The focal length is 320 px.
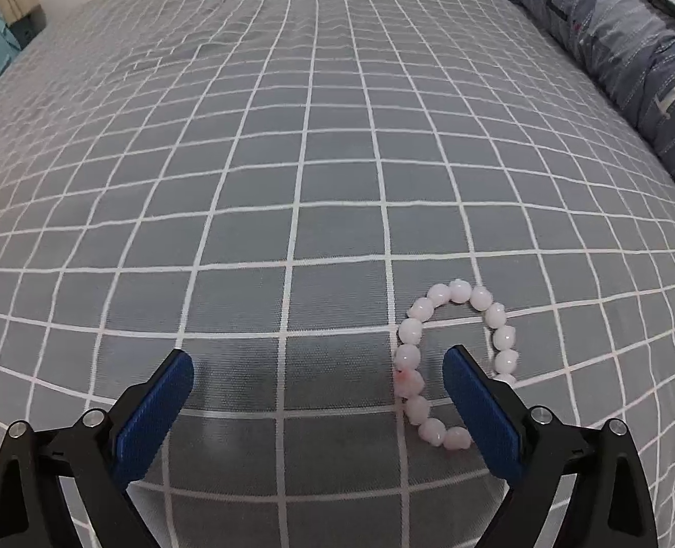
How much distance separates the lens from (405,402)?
0.121 meters

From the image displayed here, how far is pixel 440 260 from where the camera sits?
0.525 ft

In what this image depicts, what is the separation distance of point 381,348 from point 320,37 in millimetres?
381

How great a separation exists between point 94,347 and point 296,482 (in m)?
0.121

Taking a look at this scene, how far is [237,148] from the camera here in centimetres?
20.0

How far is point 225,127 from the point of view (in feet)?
0.699

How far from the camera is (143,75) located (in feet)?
0.897

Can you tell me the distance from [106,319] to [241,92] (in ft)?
0.722

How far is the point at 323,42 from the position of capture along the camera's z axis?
1.015 feet

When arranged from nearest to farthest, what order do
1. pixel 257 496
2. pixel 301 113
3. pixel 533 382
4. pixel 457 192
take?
pixel 257 496
pixel 533 382
pixel 457 192
pixel 301 113

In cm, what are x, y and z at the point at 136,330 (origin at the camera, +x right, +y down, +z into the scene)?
(-10.0, 2.9, 13.2)

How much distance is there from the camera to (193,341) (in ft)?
0.436

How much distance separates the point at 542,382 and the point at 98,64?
65.4 cm

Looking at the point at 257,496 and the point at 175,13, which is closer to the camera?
the point at 257,496

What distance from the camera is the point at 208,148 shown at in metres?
0.200

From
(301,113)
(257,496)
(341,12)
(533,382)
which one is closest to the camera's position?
(257,496)

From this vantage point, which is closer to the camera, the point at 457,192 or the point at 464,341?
the point at 464,341

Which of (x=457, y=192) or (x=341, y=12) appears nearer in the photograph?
(x=457, y=192)

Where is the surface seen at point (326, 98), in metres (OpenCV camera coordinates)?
(-0.008, -0.148, 0.237)

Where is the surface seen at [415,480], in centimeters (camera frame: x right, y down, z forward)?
(3.4, 8.5, 10.8)

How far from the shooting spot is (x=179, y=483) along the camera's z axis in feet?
0.327

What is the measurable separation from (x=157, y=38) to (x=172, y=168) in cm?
37.7

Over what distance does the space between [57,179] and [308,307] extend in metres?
0.255
